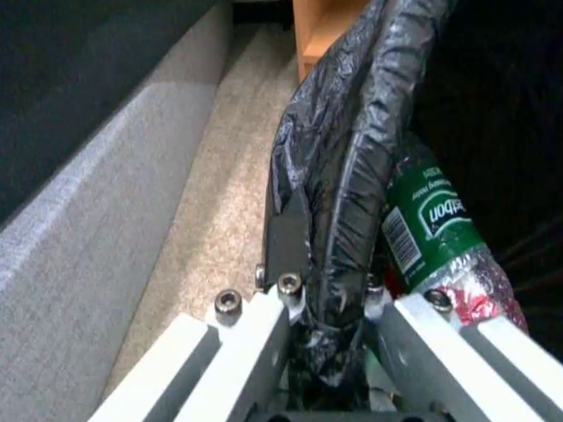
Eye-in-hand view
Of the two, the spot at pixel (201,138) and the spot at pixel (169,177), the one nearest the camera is the spot at pixel (169,177).
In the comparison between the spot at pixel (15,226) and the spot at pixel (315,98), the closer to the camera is the spot at pixel (315,98).
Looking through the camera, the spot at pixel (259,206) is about 50.5 centimeters away.
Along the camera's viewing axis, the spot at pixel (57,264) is 28.2 centimeters out.
